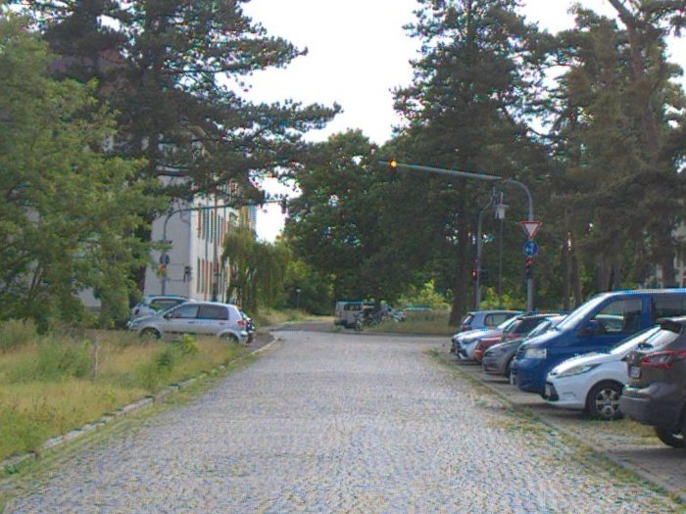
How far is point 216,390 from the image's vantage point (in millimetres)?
30916

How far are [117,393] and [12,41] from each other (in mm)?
27277

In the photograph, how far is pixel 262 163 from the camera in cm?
6656

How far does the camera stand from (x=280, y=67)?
72.7 meters

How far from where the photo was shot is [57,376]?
25.4m

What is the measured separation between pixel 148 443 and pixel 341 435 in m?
2.54

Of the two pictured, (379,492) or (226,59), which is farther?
(226,59)

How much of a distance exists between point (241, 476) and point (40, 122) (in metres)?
35.8

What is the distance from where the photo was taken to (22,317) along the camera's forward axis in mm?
47659

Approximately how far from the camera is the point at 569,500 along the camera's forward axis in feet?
43.5

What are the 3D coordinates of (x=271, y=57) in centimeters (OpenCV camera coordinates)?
(-329, -881, 7340)

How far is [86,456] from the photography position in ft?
55.9

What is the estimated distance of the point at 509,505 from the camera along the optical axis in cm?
1265

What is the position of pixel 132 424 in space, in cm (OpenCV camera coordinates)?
(-292, 221, 2191)

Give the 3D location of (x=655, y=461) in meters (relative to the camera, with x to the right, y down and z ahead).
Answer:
(3.52, 2.20, 17.75)

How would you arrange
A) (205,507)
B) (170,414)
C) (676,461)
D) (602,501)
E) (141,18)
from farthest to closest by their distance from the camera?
(141,18), (170,414), (676,461), (602,501), (205,507)

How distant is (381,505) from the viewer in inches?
493

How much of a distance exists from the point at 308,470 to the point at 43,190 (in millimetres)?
32705

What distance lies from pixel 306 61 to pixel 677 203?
1025 inches

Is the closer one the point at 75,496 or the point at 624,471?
the point at 75,496

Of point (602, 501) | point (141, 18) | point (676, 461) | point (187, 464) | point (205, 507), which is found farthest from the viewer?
point (141, 18)

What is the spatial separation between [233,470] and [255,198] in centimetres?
5261

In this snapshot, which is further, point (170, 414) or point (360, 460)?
point (170, 414)
